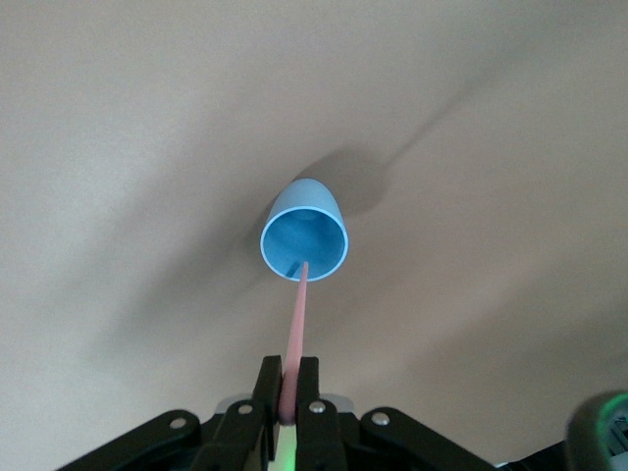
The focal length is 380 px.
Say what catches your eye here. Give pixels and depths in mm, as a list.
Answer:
- pale-pink chopstick [296, 329]: 198 mm

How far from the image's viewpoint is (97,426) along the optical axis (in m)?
0.619

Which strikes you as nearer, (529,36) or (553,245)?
(529,36)

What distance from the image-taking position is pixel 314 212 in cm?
43.0

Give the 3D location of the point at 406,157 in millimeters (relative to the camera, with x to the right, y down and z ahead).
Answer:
(97, -85, 407)

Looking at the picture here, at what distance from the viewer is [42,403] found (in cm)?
59.1

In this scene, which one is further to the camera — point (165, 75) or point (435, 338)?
point (435, 338)

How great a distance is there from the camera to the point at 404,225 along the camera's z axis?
0.446 metres

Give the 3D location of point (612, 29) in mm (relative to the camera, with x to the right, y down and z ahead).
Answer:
(275, -192, 350)

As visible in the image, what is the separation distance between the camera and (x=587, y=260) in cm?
47.4

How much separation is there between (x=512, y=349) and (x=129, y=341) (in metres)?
0.548

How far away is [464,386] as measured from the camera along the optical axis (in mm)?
583

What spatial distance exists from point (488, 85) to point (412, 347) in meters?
0.353

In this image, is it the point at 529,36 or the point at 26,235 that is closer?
the point at 529,36

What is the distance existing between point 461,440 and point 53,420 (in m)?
0.680

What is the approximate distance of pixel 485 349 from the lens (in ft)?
1.791

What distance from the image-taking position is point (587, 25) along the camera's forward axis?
0.348 metres

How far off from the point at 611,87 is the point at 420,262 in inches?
10.35
